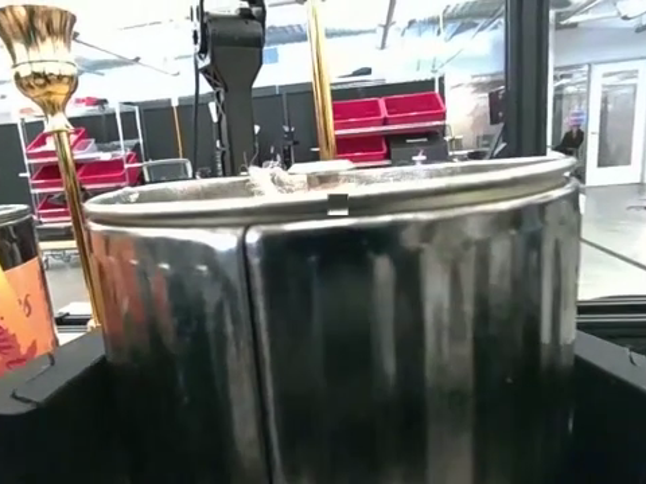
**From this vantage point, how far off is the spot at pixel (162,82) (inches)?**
About 181.7 inches.

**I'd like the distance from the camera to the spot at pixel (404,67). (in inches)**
About 166.2 inches.

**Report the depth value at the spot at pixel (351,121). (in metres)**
Depth: 3.641 metres.

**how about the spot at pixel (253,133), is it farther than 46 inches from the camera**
No

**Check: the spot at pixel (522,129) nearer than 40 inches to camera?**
Yes

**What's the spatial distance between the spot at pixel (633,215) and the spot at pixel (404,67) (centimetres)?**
It comes to 260.9 centimetres.

